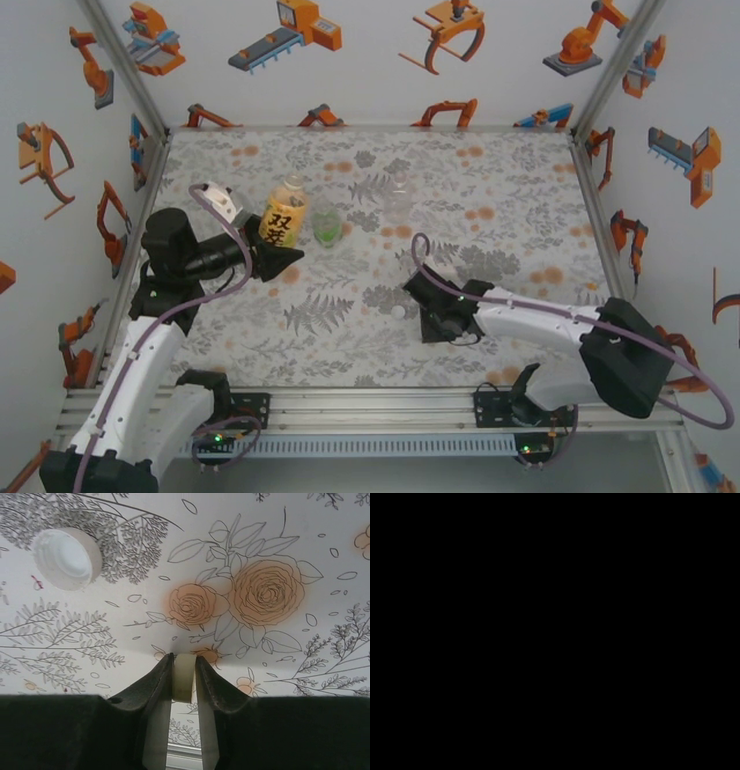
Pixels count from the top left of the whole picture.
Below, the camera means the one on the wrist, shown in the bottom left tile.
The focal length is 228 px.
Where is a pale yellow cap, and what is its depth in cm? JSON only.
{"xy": [185, 669], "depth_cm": 13.8}
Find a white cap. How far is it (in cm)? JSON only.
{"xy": [65, 558], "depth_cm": 12.3}
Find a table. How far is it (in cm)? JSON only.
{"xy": [289, 540], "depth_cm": 10.8}
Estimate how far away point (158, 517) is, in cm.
10.9
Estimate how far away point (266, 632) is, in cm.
13.5
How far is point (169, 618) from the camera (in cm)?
13.8
